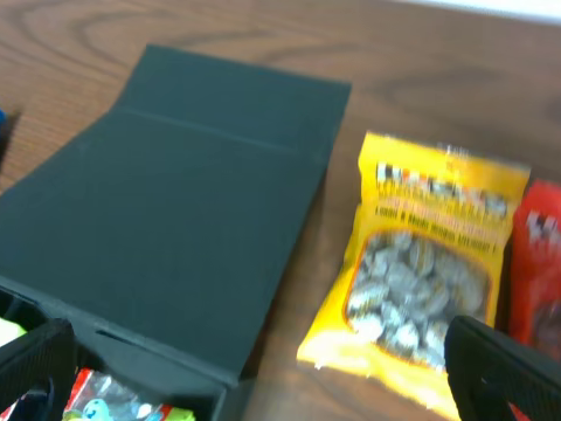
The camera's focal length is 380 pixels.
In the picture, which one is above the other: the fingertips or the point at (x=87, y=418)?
The fingertips.
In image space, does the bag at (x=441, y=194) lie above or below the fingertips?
Above.
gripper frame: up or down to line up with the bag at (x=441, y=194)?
Down.
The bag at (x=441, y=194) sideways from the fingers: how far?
12.4 cm to the right.
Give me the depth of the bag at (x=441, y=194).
25.4 cm.
